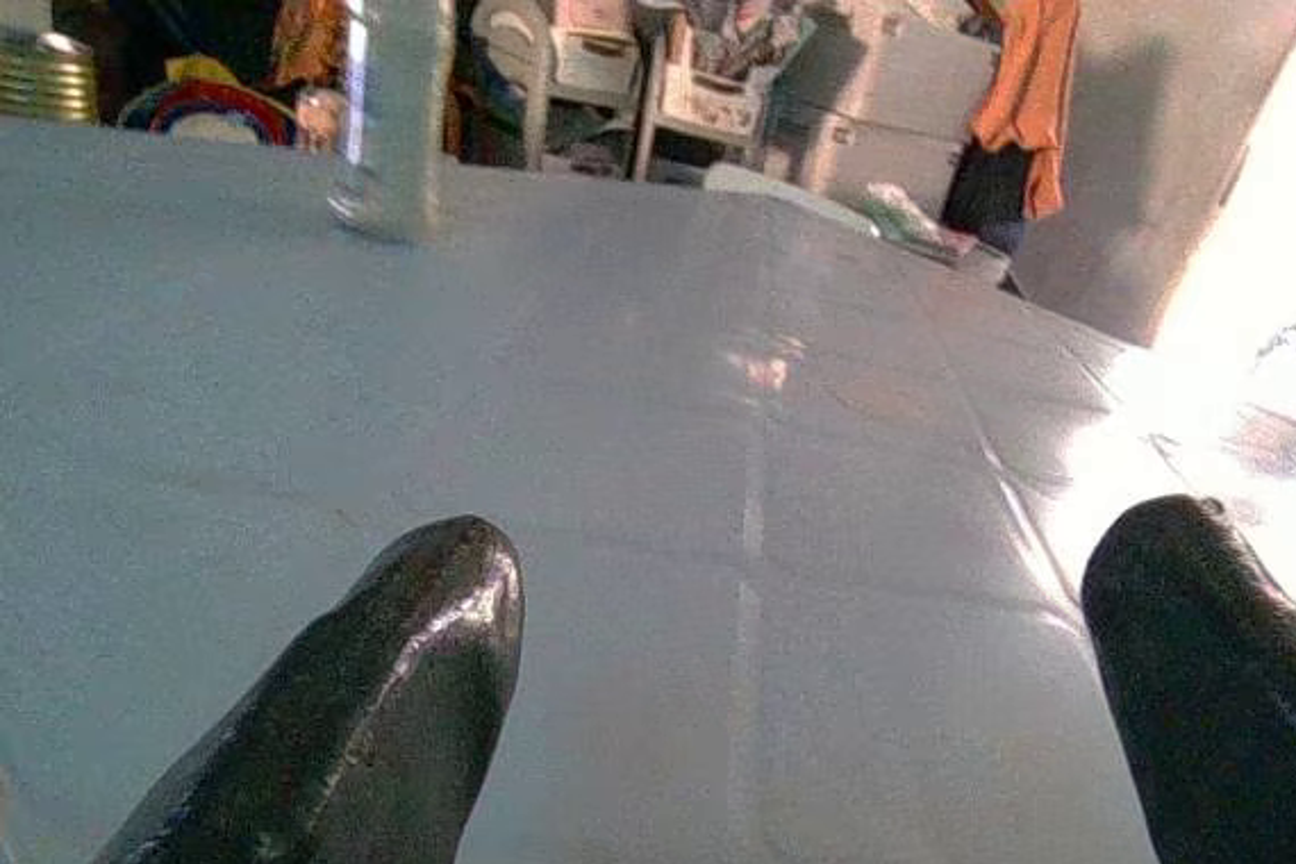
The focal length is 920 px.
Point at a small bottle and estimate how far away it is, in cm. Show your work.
Location: (401, 39)
Edges: (346, 114), (441, 122)
Size in the image = √((441 − 346)² + (122 − 114)²) = 95 px
Actual size ≈ 4.3 cm
Depth = focal length × actual size ÷ size in the image = 920 × 4.3 ÷ 95 = 41.6 cm
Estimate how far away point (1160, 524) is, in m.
0.10
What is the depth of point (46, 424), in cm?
24.8
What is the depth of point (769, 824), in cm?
18.5
